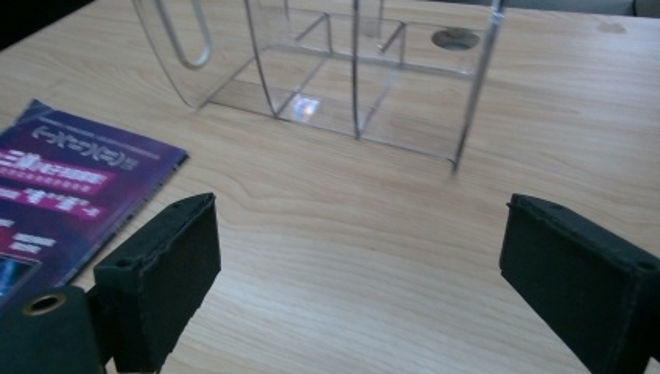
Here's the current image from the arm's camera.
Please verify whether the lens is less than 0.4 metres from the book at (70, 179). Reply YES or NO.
YES
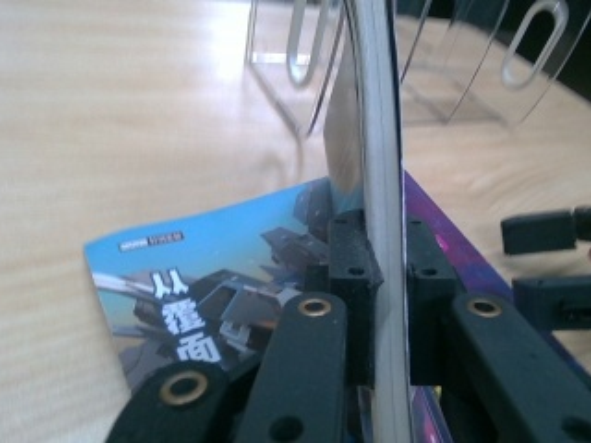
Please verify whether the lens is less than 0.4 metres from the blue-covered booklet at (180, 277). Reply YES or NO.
YES
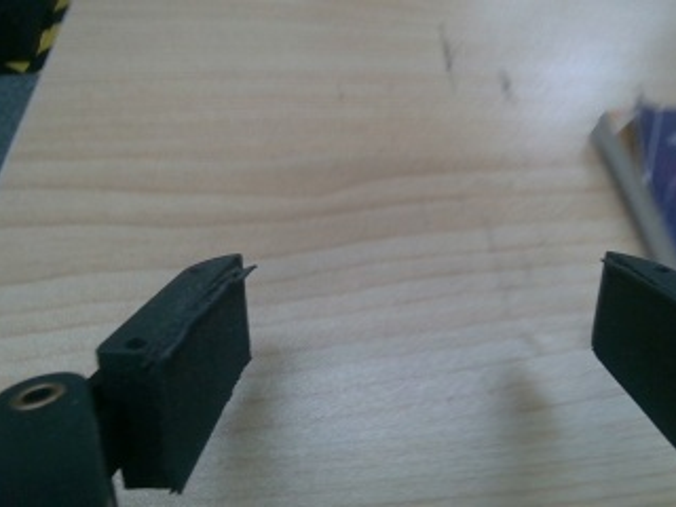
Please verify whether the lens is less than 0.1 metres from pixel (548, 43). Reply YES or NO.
NO
